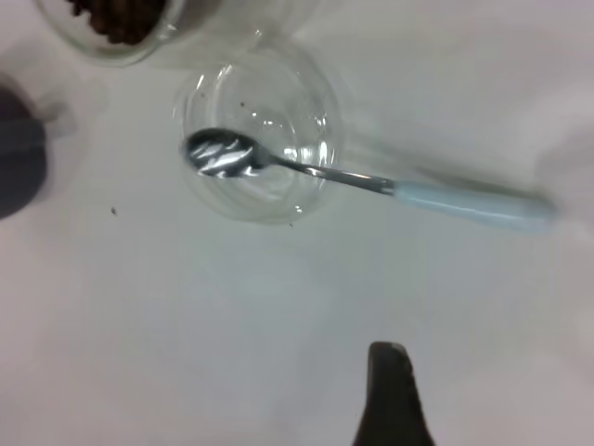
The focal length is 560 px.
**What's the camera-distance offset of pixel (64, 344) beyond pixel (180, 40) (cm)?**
It's 17.0 centimeters deeper.

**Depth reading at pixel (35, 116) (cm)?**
Close to 37.9 centimeters.

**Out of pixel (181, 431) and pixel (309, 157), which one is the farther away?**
It's pixel (181, 431).

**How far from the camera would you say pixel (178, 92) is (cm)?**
30.5 centimeters or so.

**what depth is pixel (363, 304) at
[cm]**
28.9 centimeters.

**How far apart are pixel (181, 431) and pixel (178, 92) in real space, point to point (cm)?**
Roughly 24.7 centimeters.

